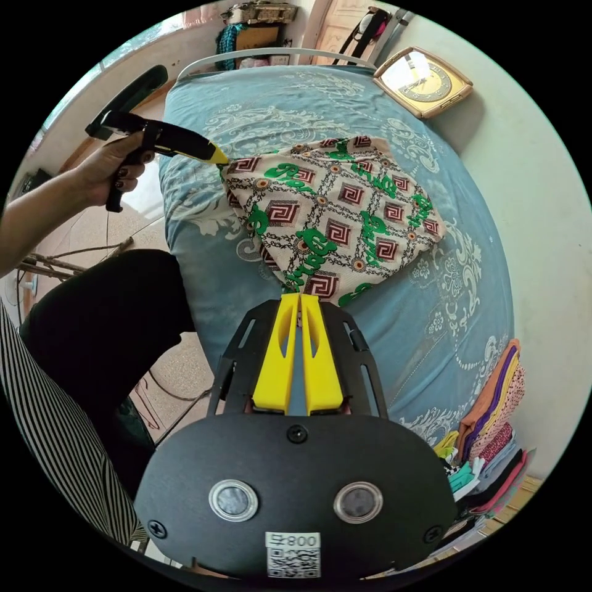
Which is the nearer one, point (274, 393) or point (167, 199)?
point (274, 393)

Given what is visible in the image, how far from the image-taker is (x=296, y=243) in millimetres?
253

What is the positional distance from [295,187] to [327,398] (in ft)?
0.99

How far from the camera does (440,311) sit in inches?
11.15

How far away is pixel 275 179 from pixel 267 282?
0.18 metres

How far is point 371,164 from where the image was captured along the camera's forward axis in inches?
11.40

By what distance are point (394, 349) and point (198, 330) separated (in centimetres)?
32.0

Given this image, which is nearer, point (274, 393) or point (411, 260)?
point (274, 393)

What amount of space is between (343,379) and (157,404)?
4.110 feet

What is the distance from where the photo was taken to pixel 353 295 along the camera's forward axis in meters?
0.27

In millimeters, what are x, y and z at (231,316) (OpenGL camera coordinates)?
(-91, -21, -238)

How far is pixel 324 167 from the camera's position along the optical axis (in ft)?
0.89

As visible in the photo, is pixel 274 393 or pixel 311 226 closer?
pixel 274 393

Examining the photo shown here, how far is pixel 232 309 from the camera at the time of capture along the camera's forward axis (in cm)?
23.9

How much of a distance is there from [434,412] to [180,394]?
3.694 ft

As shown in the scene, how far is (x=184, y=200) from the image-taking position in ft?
0.78

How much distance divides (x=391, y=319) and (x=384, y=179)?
29.6cm

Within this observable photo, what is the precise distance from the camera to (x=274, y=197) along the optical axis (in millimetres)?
252

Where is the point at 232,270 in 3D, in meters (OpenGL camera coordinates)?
(-0.091, 0.045, -0.240)

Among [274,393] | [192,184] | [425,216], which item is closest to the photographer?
[274,393]

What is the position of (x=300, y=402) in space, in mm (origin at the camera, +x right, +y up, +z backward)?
(8, -151, -235)

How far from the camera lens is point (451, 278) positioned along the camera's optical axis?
0.961ft

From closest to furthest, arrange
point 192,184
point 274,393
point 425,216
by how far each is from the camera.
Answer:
point 274,393, point 192,184, point 425,216
